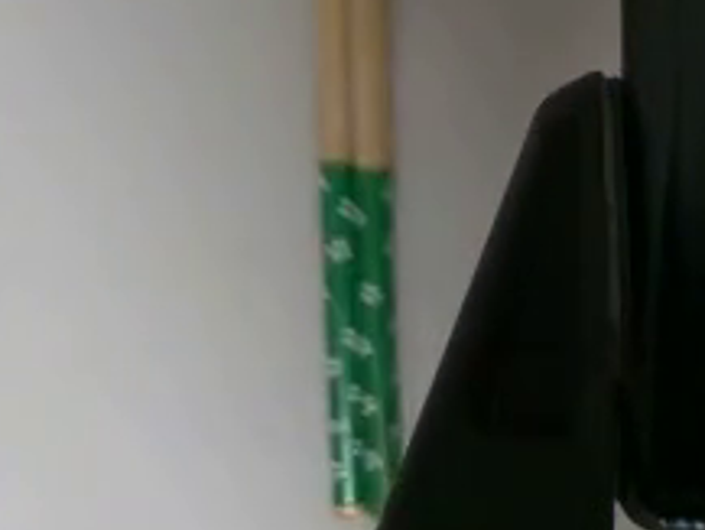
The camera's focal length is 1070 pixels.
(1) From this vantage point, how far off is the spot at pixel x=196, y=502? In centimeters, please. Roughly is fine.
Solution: 24 centimeters.
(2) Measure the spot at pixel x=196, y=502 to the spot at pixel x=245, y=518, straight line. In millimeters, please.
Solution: 11 millimeters.
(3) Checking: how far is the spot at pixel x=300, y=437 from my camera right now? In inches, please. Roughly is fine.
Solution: 9 inches.
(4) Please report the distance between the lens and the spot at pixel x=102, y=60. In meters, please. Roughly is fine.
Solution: 0.22 meters.
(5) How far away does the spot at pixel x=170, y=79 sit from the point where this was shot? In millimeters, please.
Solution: 217 millimeters.
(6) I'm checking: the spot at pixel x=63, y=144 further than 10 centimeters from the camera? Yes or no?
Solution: Yes.
